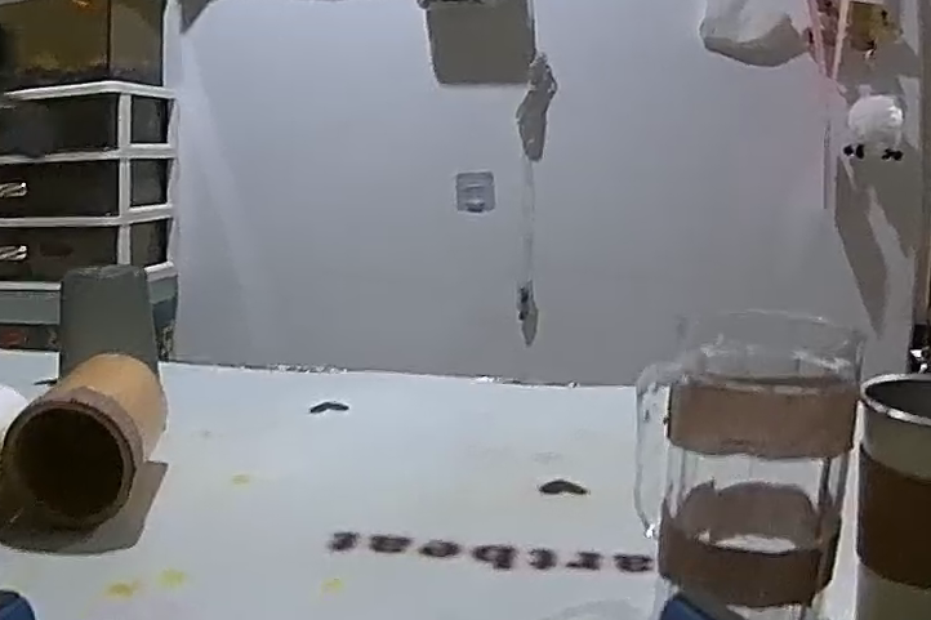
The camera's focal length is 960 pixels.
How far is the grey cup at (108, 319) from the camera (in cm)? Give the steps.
Physical size ≈ 6.4 cm
Opposite edges: (58, 324), (154, 315)
Apparent size = sqrt((154 - 58)^2 + (324 - 315)^2) = 96 px
Distance = focal length * physical size / apparent size = 960 * 6.4 / 96 = 64.0 cm
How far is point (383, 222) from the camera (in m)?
1.37
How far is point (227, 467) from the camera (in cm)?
57.0
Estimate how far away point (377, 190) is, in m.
1.36
